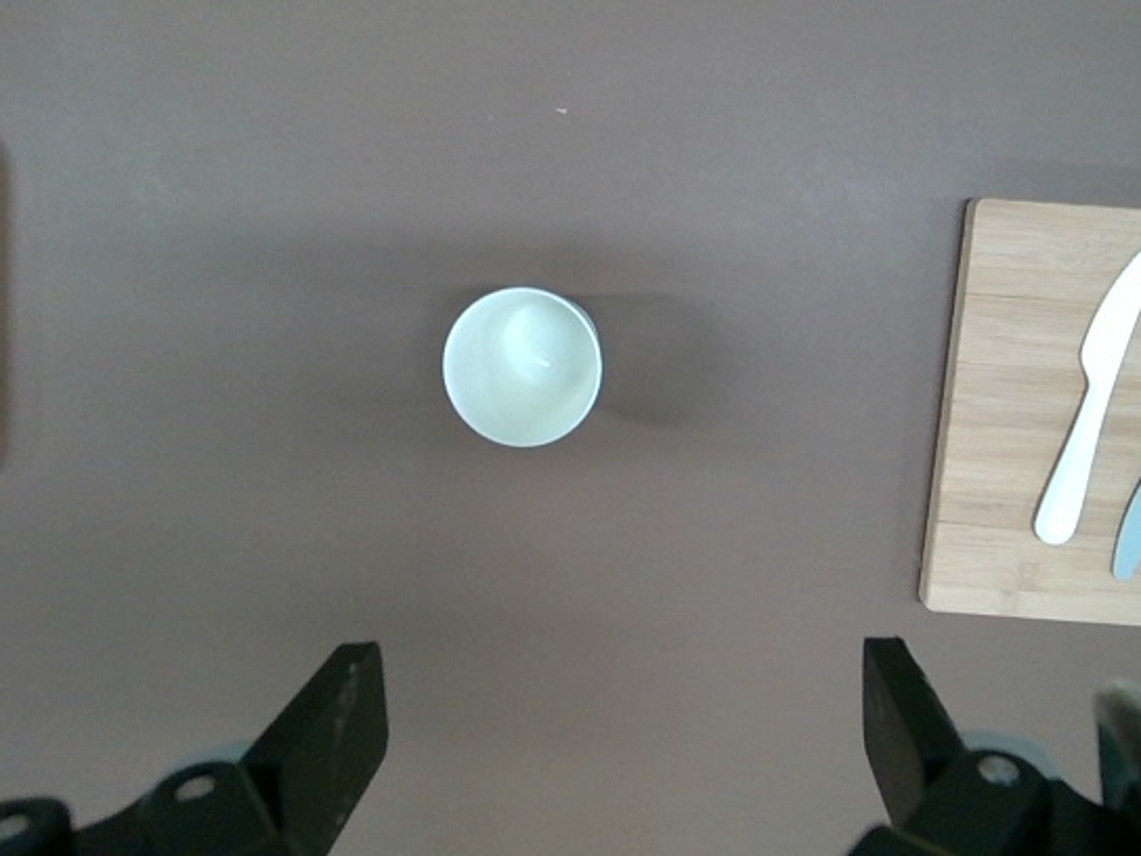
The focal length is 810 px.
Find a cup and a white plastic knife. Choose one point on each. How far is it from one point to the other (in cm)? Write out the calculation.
Cup: at (525, 347), depth ≈ 46.2 cm
White plastic knife: at (1116, 315), depth ≈ 43.9 cm
Difference across the image ≈ 32.6 cm
Depth difference = 46.2 - 43.9 = 2.3 cm
Total distance = √(difference across the image² + depth difference²) = √(32.6² + 2.3²) = 32.7 cm
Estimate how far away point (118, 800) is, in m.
0.508
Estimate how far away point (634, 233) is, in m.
0.454
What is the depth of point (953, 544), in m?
0.463
